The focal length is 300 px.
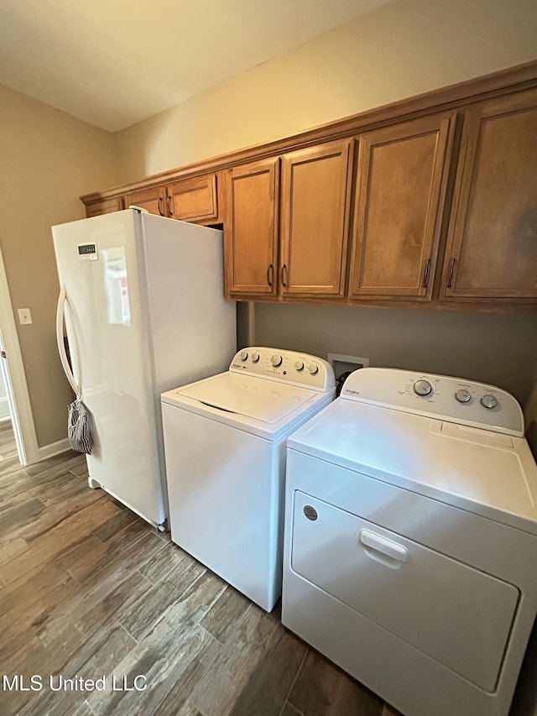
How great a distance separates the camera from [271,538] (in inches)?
48.7

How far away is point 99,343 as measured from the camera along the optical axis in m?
1.67

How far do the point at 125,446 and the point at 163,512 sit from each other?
446 mm

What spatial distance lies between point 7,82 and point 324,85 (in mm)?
2104

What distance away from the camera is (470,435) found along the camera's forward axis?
3.77ft

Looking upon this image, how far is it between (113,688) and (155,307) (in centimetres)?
153

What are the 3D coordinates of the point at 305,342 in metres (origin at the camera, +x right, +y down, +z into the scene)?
(0.25, -0.10, 1.96)

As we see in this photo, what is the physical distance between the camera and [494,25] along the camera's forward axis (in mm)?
1224

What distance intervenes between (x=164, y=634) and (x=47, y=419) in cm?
196

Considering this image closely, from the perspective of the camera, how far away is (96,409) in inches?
72.7

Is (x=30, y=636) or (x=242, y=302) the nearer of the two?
(x=30, y=636)

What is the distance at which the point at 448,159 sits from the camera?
43.6 inches

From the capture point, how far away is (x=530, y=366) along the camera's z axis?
1.33 metres

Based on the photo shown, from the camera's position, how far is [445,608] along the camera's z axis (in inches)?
34.0

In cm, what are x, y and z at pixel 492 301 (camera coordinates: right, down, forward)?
(83, -21, 112)

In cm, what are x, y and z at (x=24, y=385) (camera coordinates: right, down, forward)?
(-188, 21, 231)

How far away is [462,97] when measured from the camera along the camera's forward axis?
41.6 inches

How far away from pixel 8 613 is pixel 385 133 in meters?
2.65

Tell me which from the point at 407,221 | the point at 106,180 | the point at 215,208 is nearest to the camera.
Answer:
the point at 407,221

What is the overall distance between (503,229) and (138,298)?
1.52 meters

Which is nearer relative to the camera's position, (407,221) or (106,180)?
(407,221)

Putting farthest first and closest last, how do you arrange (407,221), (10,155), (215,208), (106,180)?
(106,180) → (10,155) → (215,208) → (407,221)

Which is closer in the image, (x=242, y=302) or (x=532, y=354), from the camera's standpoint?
(x=532, y=354)
